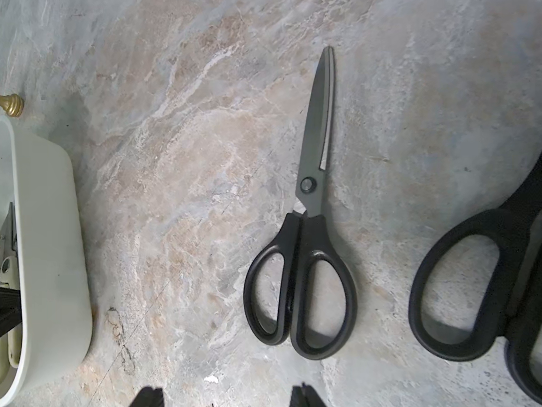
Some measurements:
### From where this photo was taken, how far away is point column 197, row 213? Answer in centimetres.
about 23.0 cm

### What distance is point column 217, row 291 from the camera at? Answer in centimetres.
about 21.2 cm

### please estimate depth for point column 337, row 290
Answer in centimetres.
about 18.0 cm

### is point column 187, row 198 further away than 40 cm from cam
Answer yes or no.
no

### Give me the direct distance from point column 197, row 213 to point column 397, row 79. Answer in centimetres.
about 14.5 cm

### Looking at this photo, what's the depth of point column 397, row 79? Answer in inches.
about 7.4 in

